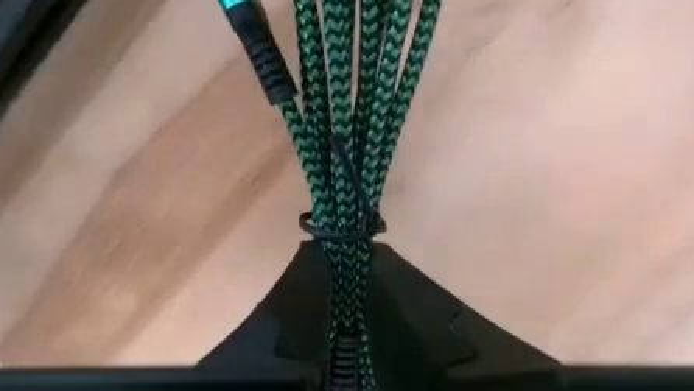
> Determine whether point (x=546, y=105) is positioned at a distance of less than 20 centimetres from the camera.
Yes.
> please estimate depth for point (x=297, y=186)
I'd estimate 13.1 centimetres.
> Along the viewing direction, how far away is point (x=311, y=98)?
Point (x=311, y=98) sits about 8.8 centimetres away.
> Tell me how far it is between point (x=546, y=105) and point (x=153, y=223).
Around 10.6 centimetres.
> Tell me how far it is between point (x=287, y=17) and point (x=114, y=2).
approx 4.4 centimetres
